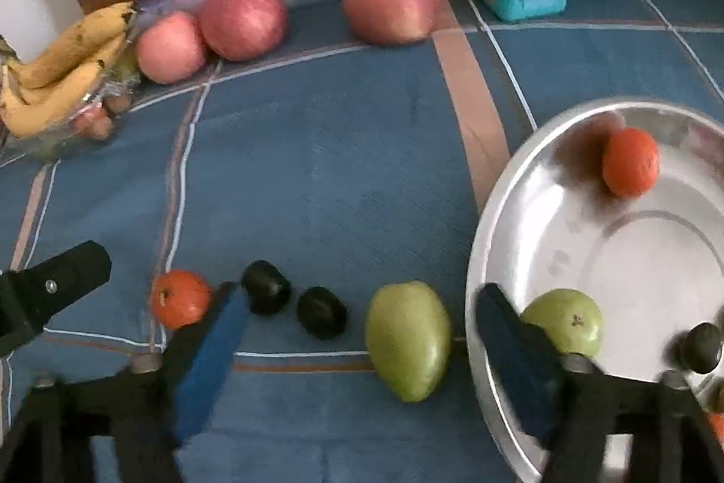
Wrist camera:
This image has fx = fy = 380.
### Tell me the width of the dark fruit at (322,314) in the real world. Measure in centimeters.
approximately 2.6 centimetres

### For this photo, is the green fruit at (407,323) or the dark fruit at (322,314) closer to the camera?
the green fruit

### Estimate the real-world distance between the green fruit at (407,323) and the dark fruit at (322,314). Measure in centimeters.
approximately 4.3 centimetres

